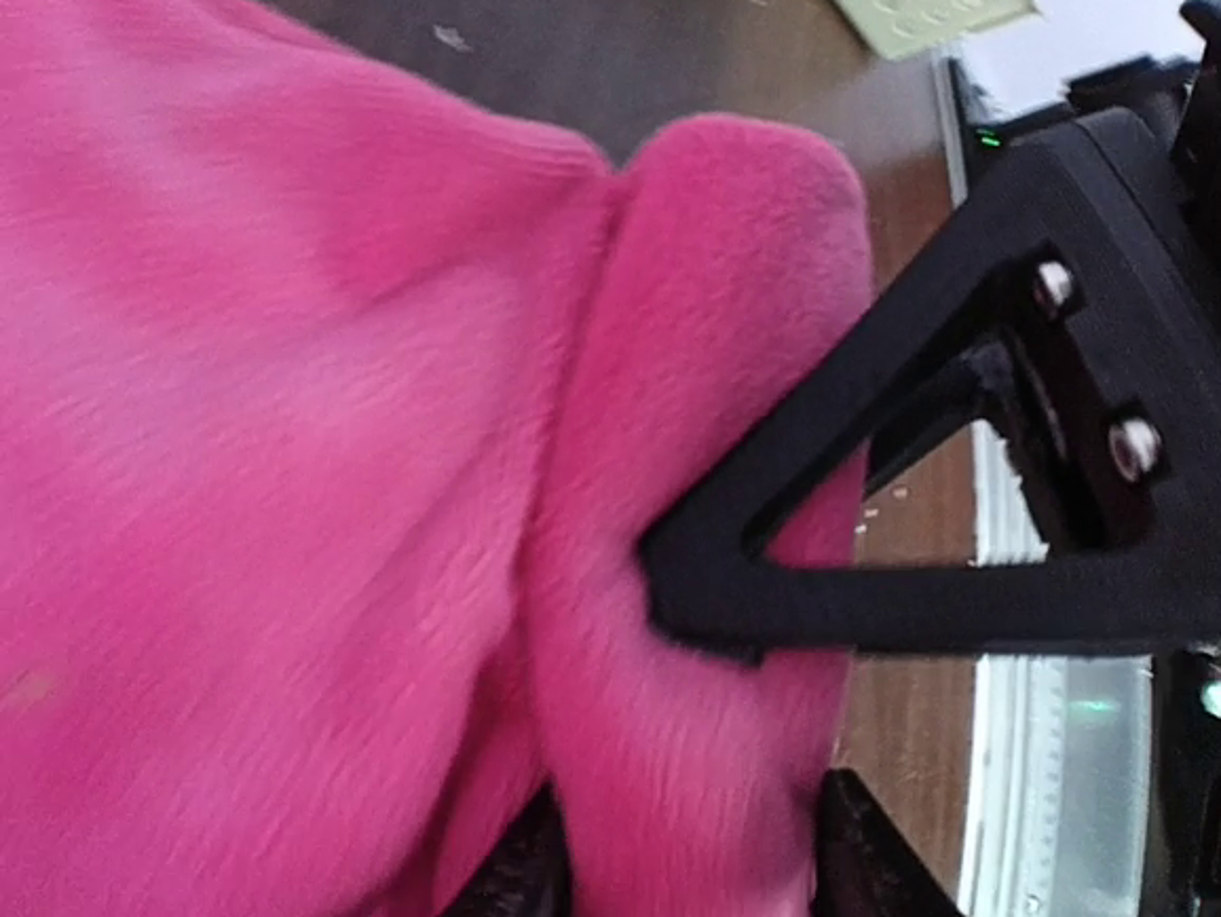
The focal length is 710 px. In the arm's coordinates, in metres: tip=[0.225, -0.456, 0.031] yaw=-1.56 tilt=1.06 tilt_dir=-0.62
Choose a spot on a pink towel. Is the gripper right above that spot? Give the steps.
Pink towel: at (368, 368)
Where the gripper would land: (701, 806)
Gap right in the picture: about -0.053 m
Gap up in the picture: about 0.052 m
Picture right, in the arm's axes = (cos(yaw), sin(yaw)) = (cos(-1.56), sin(-1.56)) = (0.011, -1.000)
Picture up, in the arm's axes = (-sin(yaw), cos(yaw)) = (1.000, 0.011)
Move = gap right * picture right + gap up * picture up = -0.053 * (0.011, -1.000) + 0.052 * (1.000, 0.011) = (0.051, 0.054) m
Target = tip + move = (0.225, -0.456) + (0.051, 0.054) = (0.276, -0.402) m
Distance to move = sqrt(0.051^2 + 0.054^2) = 0.074 m
Lined up (within 0.02 m)? 0.074 >= 0.02, so no
